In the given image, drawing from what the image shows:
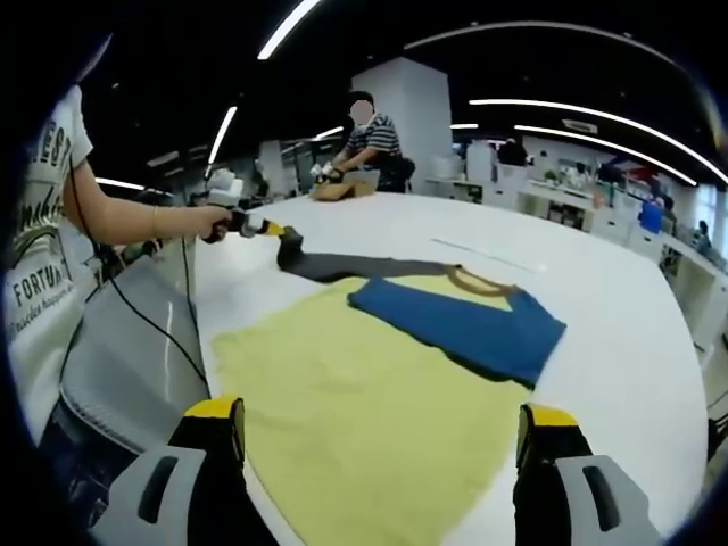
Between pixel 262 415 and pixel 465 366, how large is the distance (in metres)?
0.22

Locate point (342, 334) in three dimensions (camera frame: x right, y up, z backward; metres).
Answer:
(-0.044, -0.053, -0.308)

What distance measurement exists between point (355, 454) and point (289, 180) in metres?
5.72

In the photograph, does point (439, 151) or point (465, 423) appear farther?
point (439, 151)

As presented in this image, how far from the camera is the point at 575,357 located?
0.727 feet

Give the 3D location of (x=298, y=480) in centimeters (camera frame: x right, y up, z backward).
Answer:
(-6.3, -15.1, -14.4)

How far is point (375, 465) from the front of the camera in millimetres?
158

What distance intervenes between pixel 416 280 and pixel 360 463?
31.2 centimetres

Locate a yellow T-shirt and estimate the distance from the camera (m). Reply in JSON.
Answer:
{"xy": [375, 387], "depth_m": 0.232}

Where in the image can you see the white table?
(614,284)

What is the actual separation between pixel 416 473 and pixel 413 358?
0.13m

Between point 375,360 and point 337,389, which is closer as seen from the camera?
point 337,389

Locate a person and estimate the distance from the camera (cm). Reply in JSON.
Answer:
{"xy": [370, 142], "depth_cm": 146.0}

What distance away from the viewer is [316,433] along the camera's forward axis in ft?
0.61

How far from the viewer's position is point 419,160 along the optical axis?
8.767 ft

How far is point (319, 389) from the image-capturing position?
9.13 inches

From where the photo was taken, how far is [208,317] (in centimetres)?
36.0

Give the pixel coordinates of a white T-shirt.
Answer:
(46, 239)

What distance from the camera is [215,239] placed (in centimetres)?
37.5

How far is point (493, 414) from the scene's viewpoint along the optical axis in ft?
0.60

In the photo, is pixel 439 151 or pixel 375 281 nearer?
pixel 375 281
